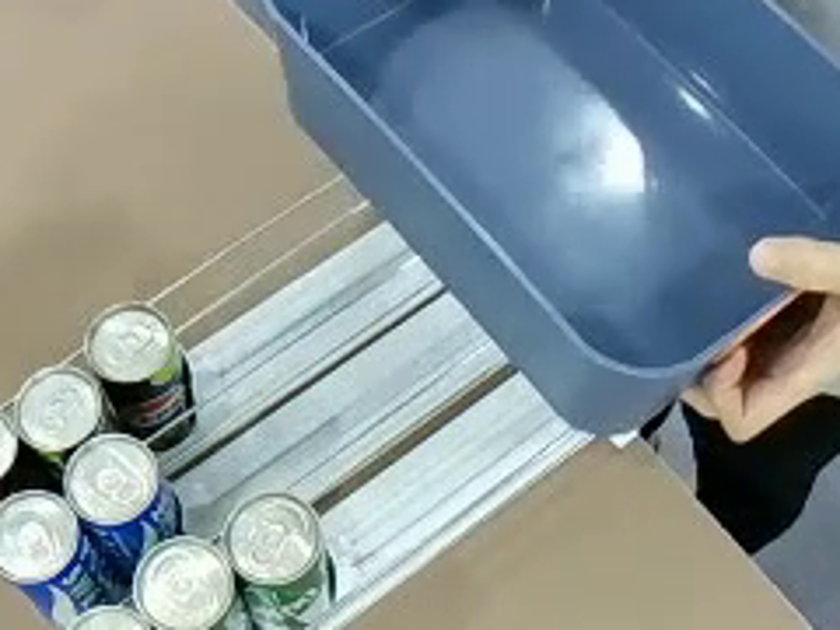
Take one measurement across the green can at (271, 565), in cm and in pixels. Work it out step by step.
True size ≈ 4.7 cm
Edges: (240, 576), (326, 547)
Size in the image = √((326 − 240)² + (576 − 547)²) = 91 px
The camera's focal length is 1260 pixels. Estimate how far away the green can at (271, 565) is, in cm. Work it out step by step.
Depth = focal length × true size ÷ size in the image = 1260 × 4.7 ÷ 91 = 65.1 cm
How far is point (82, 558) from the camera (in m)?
0.661
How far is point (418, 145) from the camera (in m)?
0.663
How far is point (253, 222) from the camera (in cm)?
89.2
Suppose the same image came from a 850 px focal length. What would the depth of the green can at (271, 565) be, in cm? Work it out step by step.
Depth = focal length × true size ÷ size in the image = 850 × 4.7 ÷ 91 = 43.9 cm
